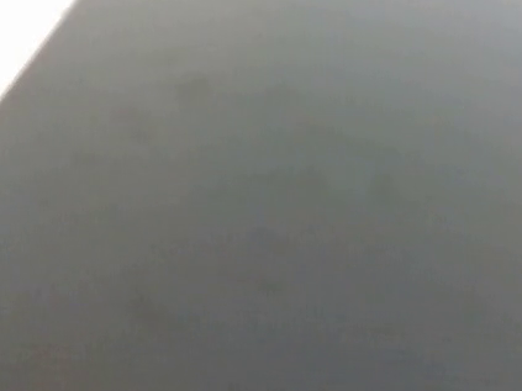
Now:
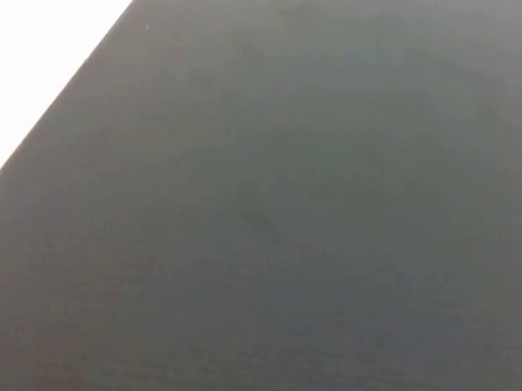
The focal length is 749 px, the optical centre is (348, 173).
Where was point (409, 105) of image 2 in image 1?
[303, 192]
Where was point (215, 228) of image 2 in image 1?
[95, 340]
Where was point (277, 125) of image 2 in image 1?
[166, 219]
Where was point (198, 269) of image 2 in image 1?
[74, 388]
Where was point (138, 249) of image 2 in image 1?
[10, 369]
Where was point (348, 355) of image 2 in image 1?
out of view
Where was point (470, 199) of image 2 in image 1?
[364, 291]
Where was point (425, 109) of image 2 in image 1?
[320, 195]
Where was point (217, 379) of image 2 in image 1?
out of view
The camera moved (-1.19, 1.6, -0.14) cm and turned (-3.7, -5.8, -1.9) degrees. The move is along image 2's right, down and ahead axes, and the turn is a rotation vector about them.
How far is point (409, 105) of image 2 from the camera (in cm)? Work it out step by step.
Same point in image 1: (303, 192)
Lens distortion: small
Without the rotation = (303, 192) rotated by (3.7, 5.8, 1.9) degrees = (379, 143)
Disparity in y = 143 - 105 = 38 px
Pixels from centre = 143 - 173 = -30 px
Depth = (focal length × move down - pixels from centre × move ahead) / disparity = (749 × 1.6 - (-30) × (-0.14)) / 38 = (1198.4 - 4.2) / 38 = 1194.2 / 38 = 31.4 cm
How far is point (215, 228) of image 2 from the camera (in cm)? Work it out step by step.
Same point in image 1: (95, 340)
Lens distortion: small
Without the rotation = (95, 340) rotated by (3.7, 5.8, 1.9) degrees = (175, 279)
Disparity in y = 279 - 228 = 51 px
Pixels from centre = 279 - 173 = 106 px
Depth = (focal length × move down - pixels from centre × move ahead) / disparity = (749 × 1.6 - 106 × (-0.14)) / 51 = (1198.4 - (-14.84)) / 51 = 1213.24 / 51 = 23.8 cm
